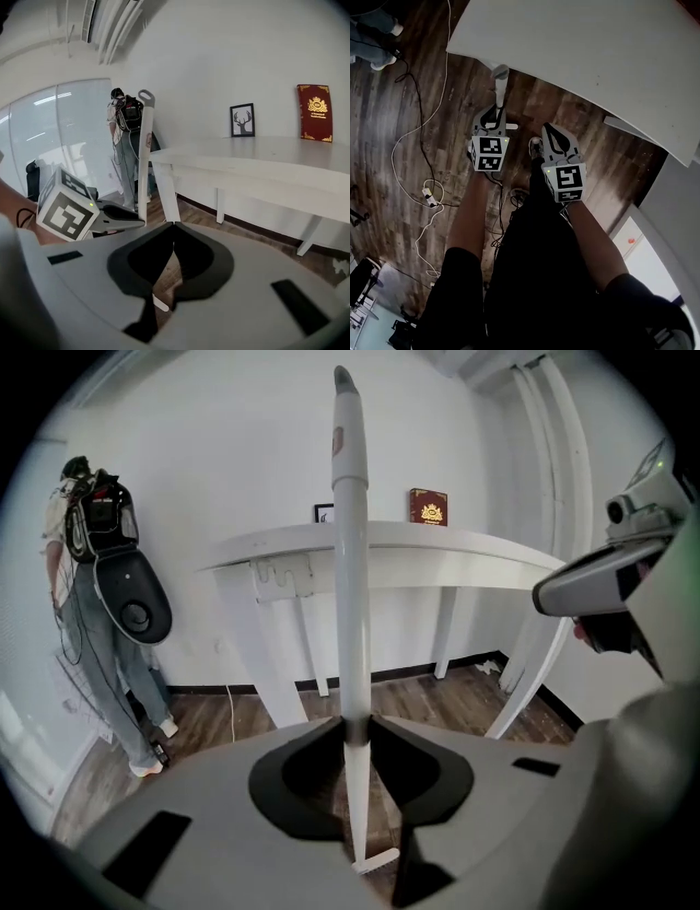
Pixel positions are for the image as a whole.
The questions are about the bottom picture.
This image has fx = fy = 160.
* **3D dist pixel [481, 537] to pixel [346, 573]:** 175 mm
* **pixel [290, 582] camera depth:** 177 mm
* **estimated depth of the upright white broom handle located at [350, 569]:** 88 mm
